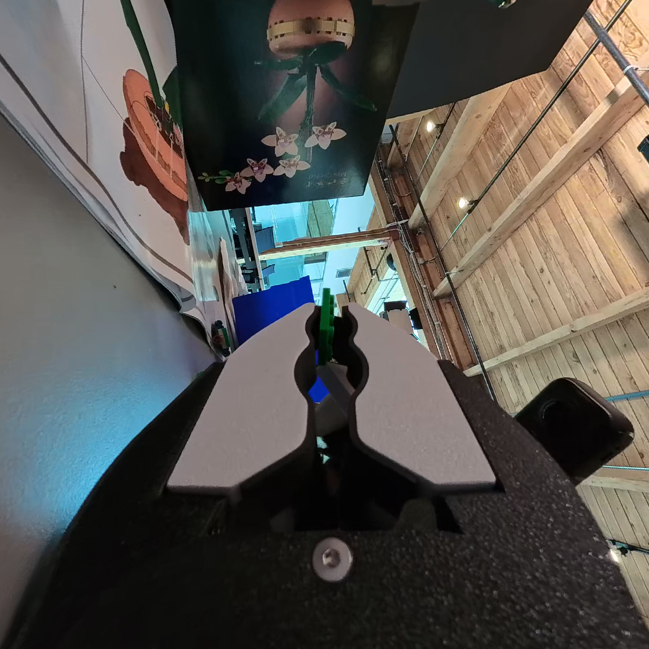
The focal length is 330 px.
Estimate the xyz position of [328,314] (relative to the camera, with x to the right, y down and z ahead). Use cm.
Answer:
(0.2, -0.3, 12.2)

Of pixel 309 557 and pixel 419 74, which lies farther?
pixel 419 74

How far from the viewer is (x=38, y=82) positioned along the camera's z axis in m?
0.083

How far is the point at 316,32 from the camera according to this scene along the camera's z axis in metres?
0.238

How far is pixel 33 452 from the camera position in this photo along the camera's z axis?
0.060m

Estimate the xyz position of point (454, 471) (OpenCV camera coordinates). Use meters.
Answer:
(0.026, 0.029, 0.065)

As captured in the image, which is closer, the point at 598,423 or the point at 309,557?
the point at 309,557

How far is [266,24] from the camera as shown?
22.8cm

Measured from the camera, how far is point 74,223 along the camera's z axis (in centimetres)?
8.9

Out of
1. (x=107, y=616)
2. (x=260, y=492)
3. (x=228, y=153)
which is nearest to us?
(x=107, y=616)

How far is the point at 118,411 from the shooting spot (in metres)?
0.093

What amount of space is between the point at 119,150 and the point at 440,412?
0.142 m

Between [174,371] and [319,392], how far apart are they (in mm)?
284

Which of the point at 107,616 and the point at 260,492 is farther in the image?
the point at 260,492

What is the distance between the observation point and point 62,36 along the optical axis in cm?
10.0

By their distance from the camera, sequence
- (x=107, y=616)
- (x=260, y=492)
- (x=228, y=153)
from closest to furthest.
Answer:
(x=107, y=616)
(x=260, y=492)
(x=228, y=153)

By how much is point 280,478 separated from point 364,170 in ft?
1.215

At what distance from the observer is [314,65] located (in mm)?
259

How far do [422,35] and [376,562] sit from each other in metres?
0.509

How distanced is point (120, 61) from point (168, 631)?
0.185 m

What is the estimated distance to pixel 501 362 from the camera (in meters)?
3.716

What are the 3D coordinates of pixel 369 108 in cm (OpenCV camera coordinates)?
(4.2, -19.3, 30.2)

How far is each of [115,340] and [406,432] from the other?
0.285 feet
